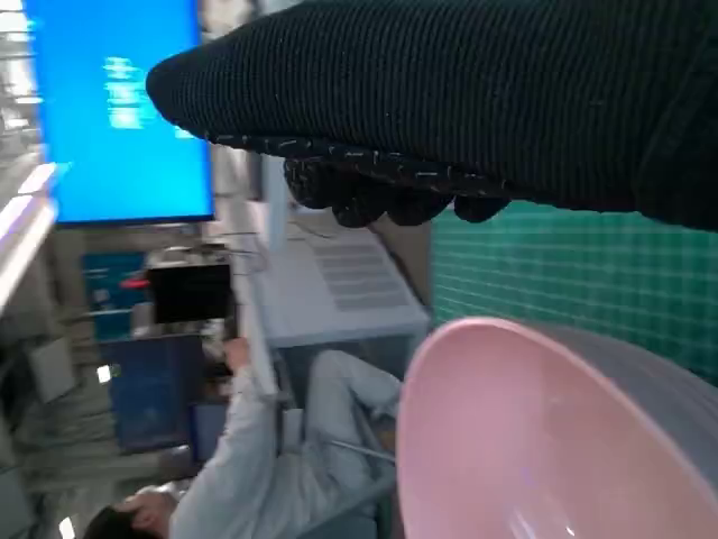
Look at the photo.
**Question:** the depth at the surface at (655, 288) (inches)?
**Answer:** 11.6 inches.

**Question:** which is nearer, the surface at (425, 487) or the surface at (629, 226)
**Answer:** The surface at (425, 487).

**Question:** The surface at (467, 390) — depth (inches)?
**Answer:** 7.8 inches.

**Question:** Estimate how far from the lens the surface at (613, 226) is. Answer in inches.
**Answer:** 12.6 inches.

